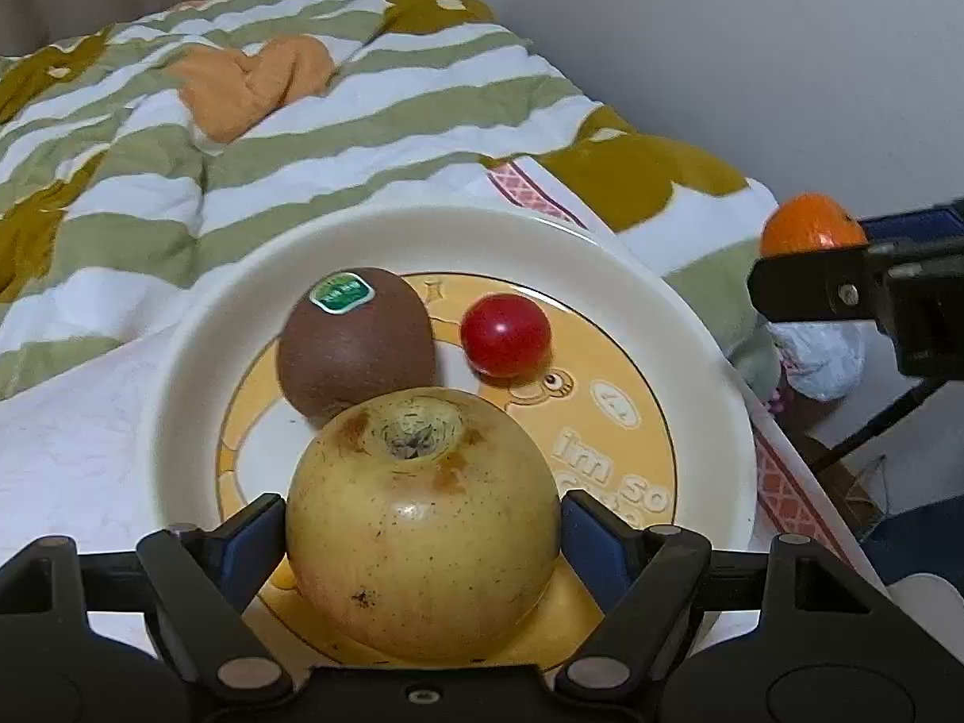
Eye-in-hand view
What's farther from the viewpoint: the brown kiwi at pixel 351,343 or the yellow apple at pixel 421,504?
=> the brown kiwi
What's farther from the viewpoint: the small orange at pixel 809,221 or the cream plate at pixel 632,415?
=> the cream plate
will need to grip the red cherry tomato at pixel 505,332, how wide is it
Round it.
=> 3 cm
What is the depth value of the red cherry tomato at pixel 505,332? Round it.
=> 21 cm
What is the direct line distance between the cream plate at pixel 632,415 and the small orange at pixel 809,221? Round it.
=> 10 cm
